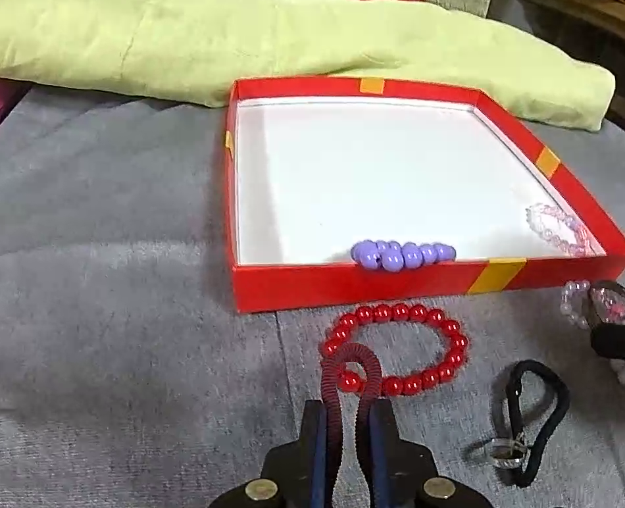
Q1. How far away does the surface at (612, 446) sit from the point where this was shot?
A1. Approximately 14.5 centimetres.

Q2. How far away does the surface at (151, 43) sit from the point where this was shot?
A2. Approximately 32.8 centimetres.

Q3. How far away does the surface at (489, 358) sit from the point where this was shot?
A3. Approximately 18.4 centimetres.

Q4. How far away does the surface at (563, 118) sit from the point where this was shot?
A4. Approximately 45.8 centimetres.

